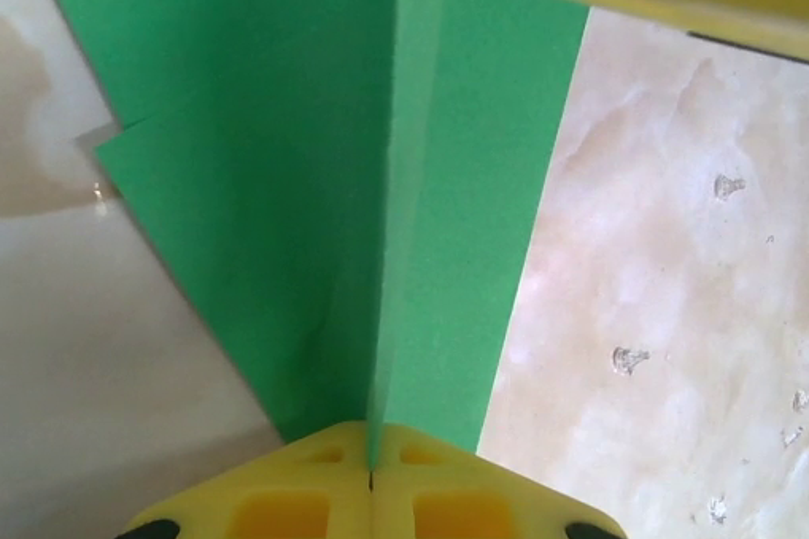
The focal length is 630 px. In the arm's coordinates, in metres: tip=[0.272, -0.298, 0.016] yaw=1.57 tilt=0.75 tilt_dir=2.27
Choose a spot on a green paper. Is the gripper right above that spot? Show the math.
Green paper: pixel (337, 102)
Going straight down, the gripper lands at: (360, 449)
Gap right in the image ≈ -0.007 m
Gap up in the image ≈ 0.052 m
Image right, in the arm's axes = (cos(yaw), sin(yaw)) = (cos(1.57), sin(1.57)) = (0.001, 1.000)
Image up, in the arm's axes = (-sin(yaw), cos(yaw)) = (-1.000, 0.001)
Move = gap right · image right + gap up · image up = -0.007 · (0.001, 1.000) + 0.052 · (-1.000, 0.001) = (-0.052, -0.007) m
New position = tip + move = (0.272, -0.298) + (-0.052, -0.007) = (0.220, -0.305) m
Distance to move = √((-0.052)² + (-0.007)²) = 0.052 m
Lined up (within 0.02 m)? 0.052 ≥ 0.02, so no
